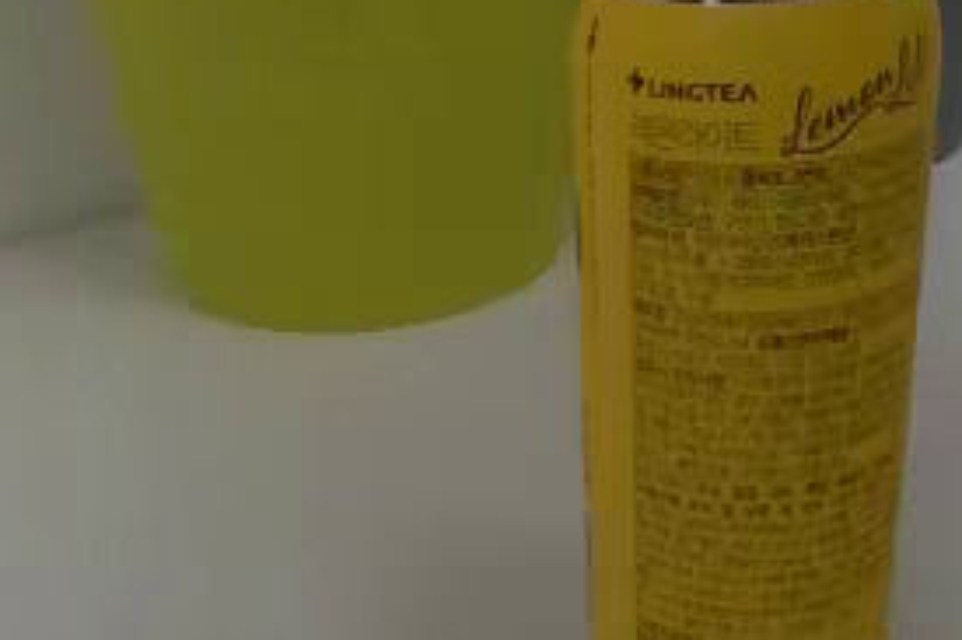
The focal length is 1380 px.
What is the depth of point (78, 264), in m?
0.557
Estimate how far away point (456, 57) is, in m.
0.440
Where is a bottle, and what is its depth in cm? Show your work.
Pixel: (753, 274)
Opposite edges: (578, 225), (925, 225)
Apparent size = 925 − 578 = 347 px
Actual size ≈ 6.0 cm
Distance from the camera = focal length × actual size ÷ apparent size = 1380 × 6.0 ÷ 347 = 23.9 cm
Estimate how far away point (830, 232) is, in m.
0.227
